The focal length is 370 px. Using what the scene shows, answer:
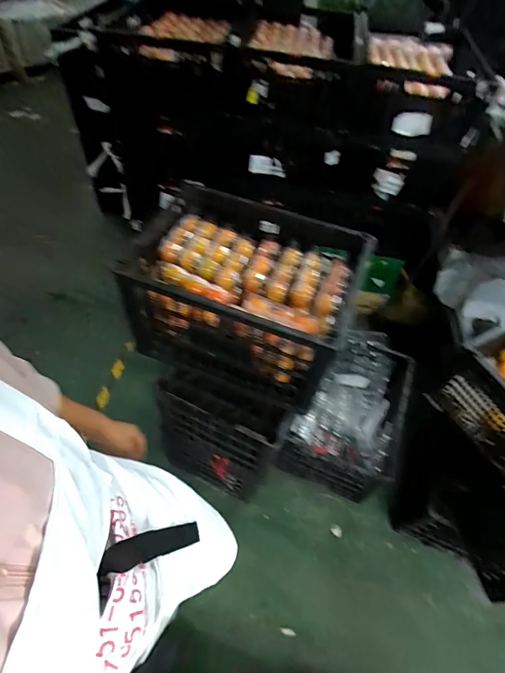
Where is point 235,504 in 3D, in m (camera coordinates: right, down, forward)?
(-0.058, 0.590, 1.297)

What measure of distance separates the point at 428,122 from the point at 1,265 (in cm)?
217.1

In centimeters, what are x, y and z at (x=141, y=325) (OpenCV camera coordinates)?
(-26.6, -2.7, 88.1)

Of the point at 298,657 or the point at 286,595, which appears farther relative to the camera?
the point at 286,595

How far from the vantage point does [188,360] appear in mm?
924

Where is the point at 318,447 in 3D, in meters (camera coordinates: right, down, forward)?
(0.218, 0.366, 1.218)

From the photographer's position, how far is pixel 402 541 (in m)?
1.242

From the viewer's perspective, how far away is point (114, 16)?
169.0cm

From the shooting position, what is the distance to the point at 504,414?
2.501 feet

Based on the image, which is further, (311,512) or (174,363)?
(311,512)

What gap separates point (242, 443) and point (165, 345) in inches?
12.38

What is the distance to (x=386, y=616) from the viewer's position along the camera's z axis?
43.35 inches

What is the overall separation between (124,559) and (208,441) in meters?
0.649

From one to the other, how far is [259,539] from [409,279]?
4.898 feet

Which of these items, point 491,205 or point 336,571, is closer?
point 336,571

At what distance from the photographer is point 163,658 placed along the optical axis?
100.9cm

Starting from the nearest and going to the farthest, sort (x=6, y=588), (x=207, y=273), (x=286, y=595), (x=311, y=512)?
(x=6, y=588)
(x=207, y=273)
(x=286, y=595)
(x=311, y=512)

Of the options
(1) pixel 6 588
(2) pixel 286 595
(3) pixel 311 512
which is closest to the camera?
(1) pixel 6 588

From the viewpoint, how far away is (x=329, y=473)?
128.0cm

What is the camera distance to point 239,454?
999mm

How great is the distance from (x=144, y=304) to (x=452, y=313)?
146.5 centimetres

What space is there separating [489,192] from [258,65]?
0.960m

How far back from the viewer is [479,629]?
3.665 feet
